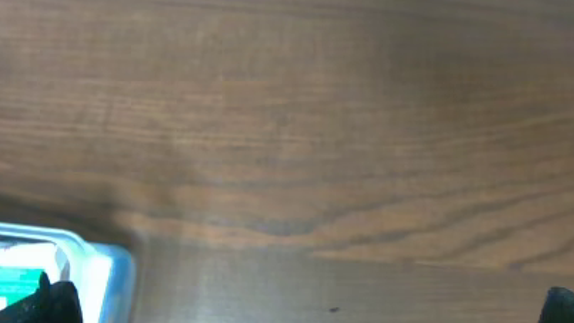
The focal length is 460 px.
What's the depth of the spot at pixel 138,86 in this frame?
Options: 26.2 inches | 46.5 inches | 14.7 inches | 8.3 inches
14.7 inches
What's the depth of the spot at pixel 67,188 in this frame?
Options: 21.6 inches | 14.3 inches
14.3 inches
What's the depth of the spot at pixel 34,133 in this frame?
Options: 90.4 inches | 49.4 inches | 14.8 inches | 27.0 inches
14.8 inches
What's the depth of the spot at pixel 4,147 in this frame?
Options: 21.0 inches | 29.7 inches | 42.1 inches | 14.8 inches
14.8 inches
